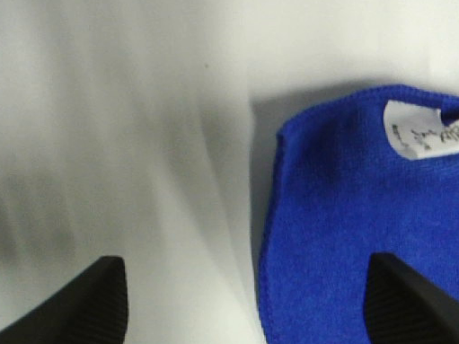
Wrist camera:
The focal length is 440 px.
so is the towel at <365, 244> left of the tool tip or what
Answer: Nope.
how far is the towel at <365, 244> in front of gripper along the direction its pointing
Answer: ~5.0 cm.
